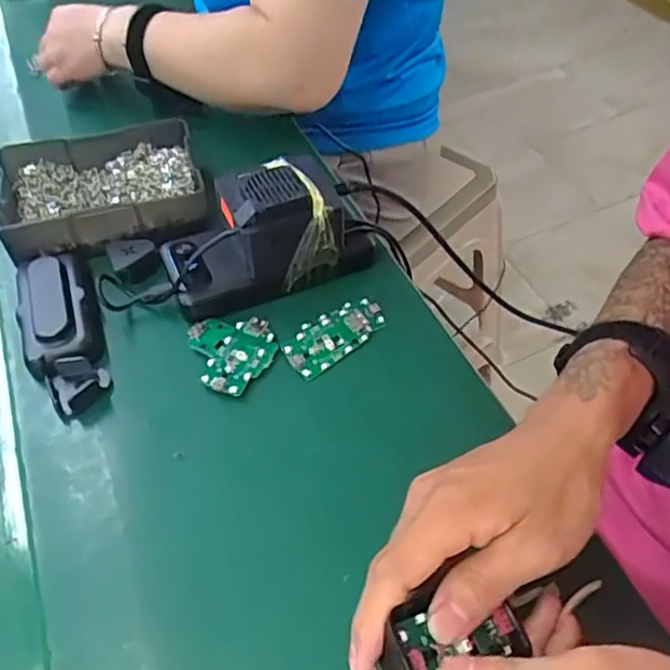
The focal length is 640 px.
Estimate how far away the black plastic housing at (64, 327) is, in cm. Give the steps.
Edge pixels: (47, 255), (75, 418)
Real size ≈ 11.8 cm
Size in pixels = √((75 - 47)² + (418 - 255)²) = 165 px
Distance from the camera = focal length · real size / size in pixels = 640 · 11.8 / 165 = 45.8 cm
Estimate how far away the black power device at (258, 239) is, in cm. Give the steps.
Edge pixels: (163, 265), (345, 204)
Real size ≈ 14.2 cm
Size in pixels = √((345 - 163)² + (265 - 204)²) = 192 px
Distance from the camera = focal length · real size / size in pixels = 640 · 14.2 / 192 = 47.3 cm
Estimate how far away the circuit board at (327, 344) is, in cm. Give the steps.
Edge pixels: (289, 364), (377, 303)
Real size ≈ 7.7 cm
Size in pixels = √((377 - 289)² + (364 - 303)²) = 107 px
Distance from the camera = focal length · real size / size in pixels = 640 · 7.7 / 107 = 46.1 cm
